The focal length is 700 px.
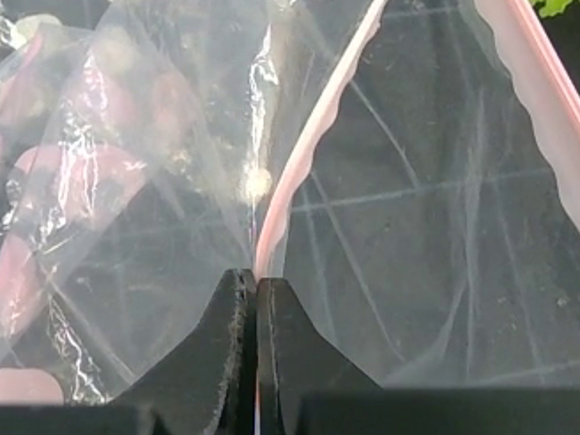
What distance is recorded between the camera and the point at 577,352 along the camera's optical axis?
347 mm

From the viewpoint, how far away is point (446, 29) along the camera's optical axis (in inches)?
15.81

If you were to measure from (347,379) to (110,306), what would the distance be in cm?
23.6

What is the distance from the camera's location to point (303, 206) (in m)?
0.352

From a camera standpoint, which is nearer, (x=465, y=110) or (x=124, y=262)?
(x=124, y=262)

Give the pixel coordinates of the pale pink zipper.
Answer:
(572,145)

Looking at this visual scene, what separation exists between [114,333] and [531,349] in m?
0.200

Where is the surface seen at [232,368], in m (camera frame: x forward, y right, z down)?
(0.095, -0.008, 0.021)

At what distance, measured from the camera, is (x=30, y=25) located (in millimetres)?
375

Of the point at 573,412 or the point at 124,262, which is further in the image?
the point at 124,262

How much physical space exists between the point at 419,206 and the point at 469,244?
3.2cm

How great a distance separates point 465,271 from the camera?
1.146 feet

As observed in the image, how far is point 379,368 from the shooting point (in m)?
0.350

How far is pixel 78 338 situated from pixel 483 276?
0.647 ft

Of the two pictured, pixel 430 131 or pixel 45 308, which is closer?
pixel 45 308

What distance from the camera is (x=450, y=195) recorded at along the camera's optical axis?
0.354 metres

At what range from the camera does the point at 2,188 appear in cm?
31.9

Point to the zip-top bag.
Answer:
(147,119)

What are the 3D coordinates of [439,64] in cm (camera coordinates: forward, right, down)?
(39.0, 8.3, -8.6)
